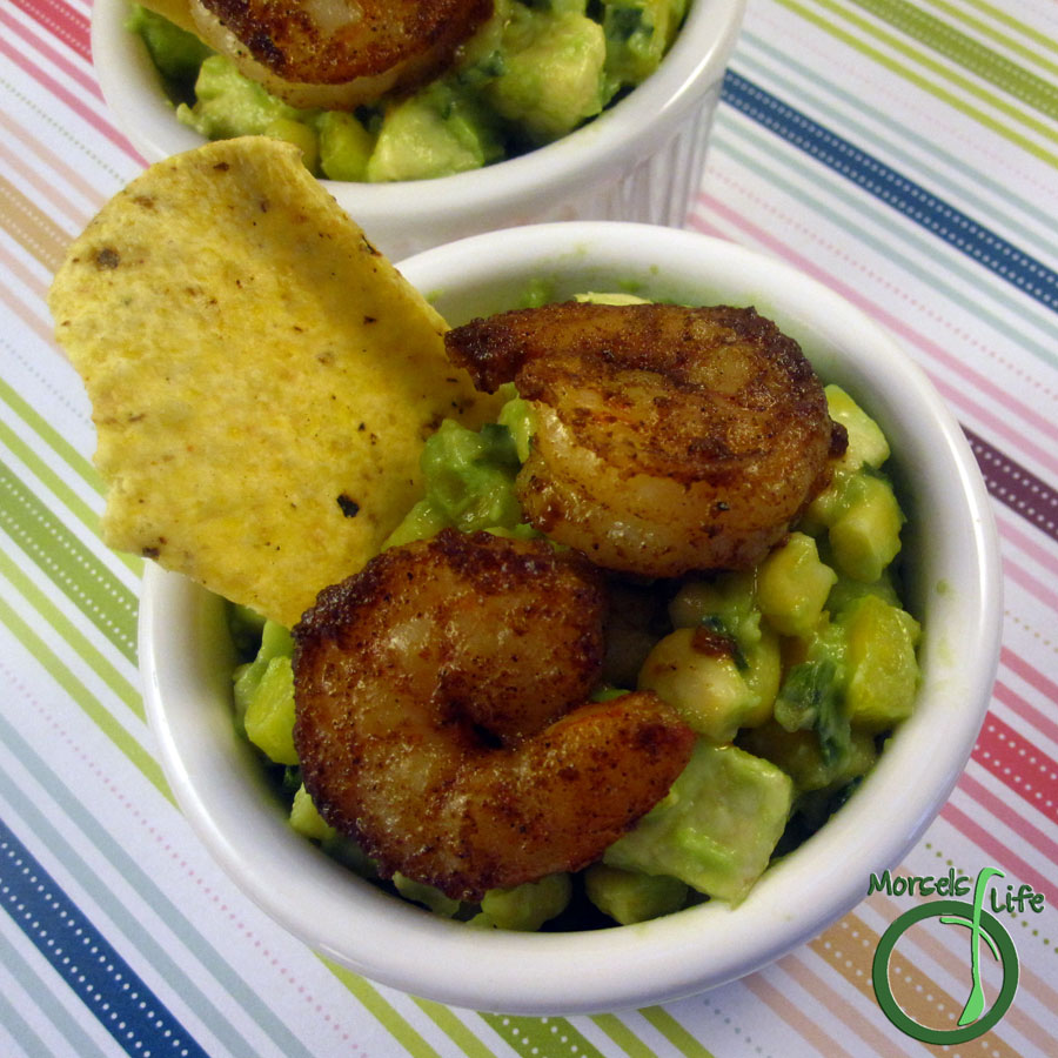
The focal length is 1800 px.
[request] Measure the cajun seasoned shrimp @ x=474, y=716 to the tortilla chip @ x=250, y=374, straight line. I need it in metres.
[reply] 0.04 m
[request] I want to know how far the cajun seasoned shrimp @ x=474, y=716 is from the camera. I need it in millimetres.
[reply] 174 mm
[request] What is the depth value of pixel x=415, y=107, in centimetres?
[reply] 24 cm
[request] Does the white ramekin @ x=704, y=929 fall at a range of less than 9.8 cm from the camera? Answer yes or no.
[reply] no
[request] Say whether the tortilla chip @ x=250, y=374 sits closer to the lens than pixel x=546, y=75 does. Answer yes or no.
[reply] yes
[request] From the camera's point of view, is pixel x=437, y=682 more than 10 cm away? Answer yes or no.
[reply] yes
